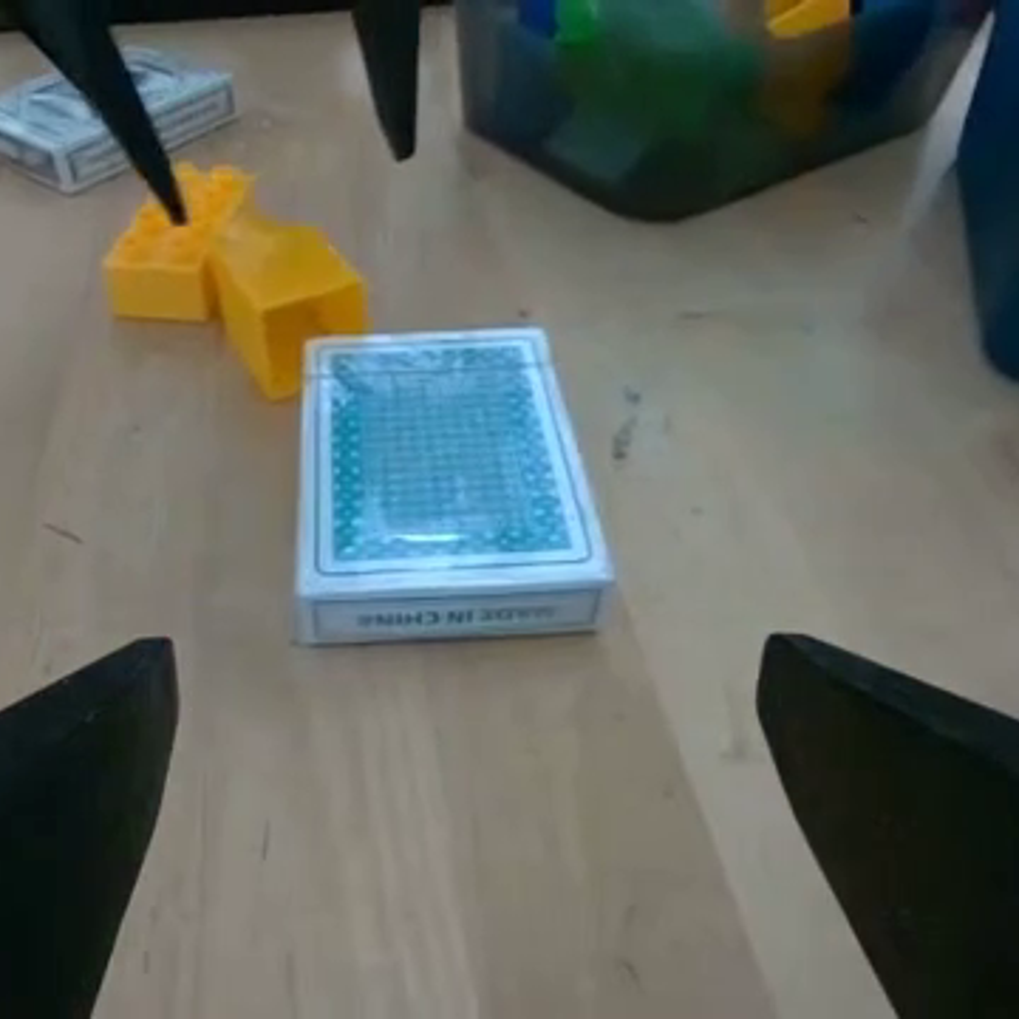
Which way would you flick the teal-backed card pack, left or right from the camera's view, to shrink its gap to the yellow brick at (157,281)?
Left

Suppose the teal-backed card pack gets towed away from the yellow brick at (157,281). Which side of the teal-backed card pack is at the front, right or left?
Right

